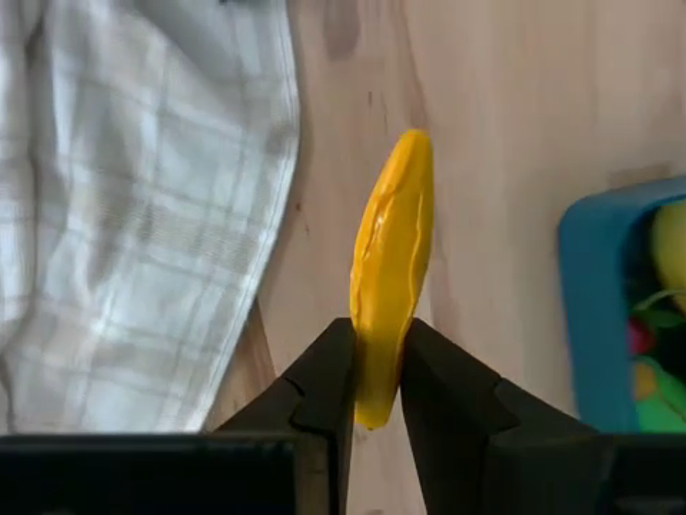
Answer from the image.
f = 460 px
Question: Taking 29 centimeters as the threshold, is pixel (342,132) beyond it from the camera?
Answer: no

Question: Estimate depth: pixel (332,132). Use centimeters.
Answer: 22.3 centimeters

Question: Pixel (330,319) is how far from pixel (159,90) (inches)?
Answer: 5.4 inches

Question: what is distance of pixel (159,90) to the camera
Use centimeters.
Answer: 20.8 centimeters

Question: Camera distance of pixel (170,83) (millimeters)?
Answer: 207 millimeters

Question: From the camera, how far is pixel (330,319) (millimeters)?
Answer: 243 millimeters

